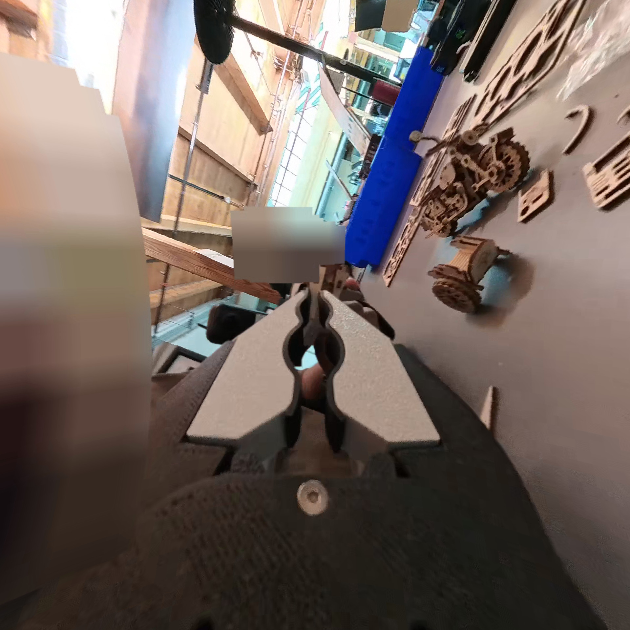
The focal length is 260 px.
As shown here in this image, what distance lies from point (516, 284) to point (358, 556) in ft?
0.586

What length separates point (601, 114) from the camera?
0.148 m

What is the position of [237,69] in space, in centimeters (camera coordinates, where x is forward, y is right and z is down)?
(402.7, -117.7, -373.7)

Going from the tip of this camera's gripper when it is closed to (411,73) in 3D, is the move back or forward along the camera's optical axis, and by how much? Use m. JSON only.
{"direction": "forward", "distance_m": 0.609}

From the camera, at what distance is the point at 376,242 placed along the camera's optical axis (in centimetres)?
65.2

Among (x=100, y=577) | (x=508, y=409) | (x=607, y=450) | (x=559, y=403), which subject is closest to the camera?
(x=100, y=577)

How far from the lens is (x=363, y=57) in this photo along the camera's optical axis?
4.860 meters

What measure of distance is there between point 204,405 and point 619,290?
0.523 feet

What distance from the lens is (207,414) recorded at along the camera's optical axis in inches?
2.73

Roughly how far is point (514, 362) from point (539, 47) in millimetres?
298

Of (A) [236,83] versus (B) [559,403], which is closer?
(B) [559,403]

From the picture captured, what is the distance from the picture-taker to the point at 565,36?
0.201 meters

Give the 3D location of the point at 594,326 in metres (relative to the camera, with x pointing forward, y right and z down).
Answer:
(0.110, 0.116, 0.005)

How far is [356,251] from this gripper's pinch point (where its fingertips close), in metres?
0.531

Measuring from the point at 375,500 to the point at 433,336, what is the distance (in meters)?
0.219

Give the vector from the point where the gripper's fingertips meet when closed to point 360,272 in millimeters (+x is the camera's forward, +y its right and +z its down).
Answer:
(806, 166, -140)

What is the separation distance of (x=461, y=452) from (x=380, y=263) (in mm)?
620

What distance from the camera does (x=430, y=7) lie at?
228.4 cm

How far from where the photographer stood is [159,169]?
93.63 inches

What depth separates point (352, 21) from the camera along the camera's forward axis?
4947 mm

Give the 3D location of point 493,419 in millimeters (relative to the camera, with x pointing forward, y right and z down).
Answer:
(144, 97, 57)

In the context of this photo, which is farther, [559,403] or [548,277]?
[548,277]

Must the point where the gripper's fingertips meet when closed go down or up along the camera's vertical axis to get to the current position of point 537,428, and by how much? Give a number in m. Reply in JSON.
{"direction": "down", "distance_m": 0.065}

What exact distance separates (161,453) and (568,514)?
13.7cm

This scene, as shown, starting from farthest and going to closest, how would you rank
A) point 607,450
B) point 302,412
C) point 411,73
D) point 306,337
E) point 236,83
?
1. point 236,83
2. point 411,73
3. point 302,412
4. point 306,337
5. point 607,450

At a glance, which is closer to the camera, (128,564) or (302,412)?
(128,564)

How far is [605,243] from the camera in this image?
0.389 ft
